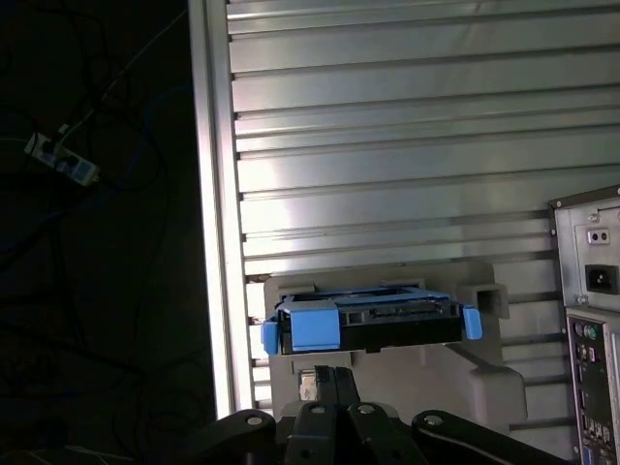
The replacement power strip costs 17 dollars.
### Work out how far the point at (577, 213) is from the camera's viewpoint. I need it in cm. Roughly is fine.
Close to 35 cm.

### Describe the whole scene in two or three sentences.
A ribbed metallic surface fills most of the view, with a black and blue part resting on a pale grey holder and a metal computer-like unit with ports at the right edge. Dark gripper parts reach in from the bottom. To the left is a dark area with a white power strip and loose cables.

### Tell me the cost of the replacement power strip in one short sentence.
The replacement power strip costs 17 dollars.

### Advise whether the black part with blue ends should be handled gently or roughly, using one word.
Gently

### Report the depth value at the point seen at (591, 290). I need it in cm. Roughly is fine.
That's 33 cm.

### Would you say the pale grey holder seen at (483, 387) or the ribbed metal table seen at (407, 145) is farther from the camera?
The ribbed metal table is further away.

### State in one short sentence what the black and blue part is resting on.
It is resting on the pale grey holder.

